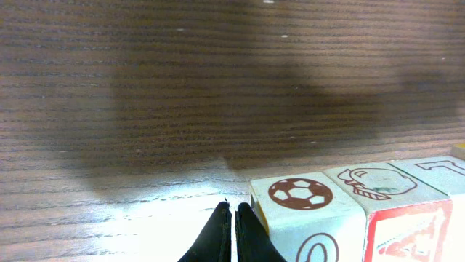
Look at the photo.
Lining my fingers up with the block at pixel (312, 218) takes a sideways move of 25 mm to the right.
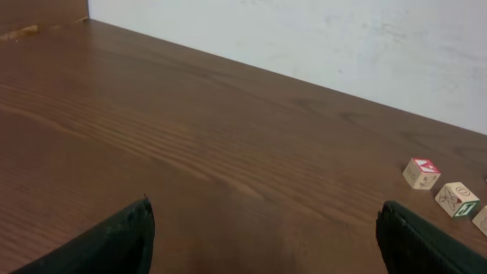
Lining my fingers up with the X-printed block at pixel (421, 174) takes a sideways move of 204 mm to the right.
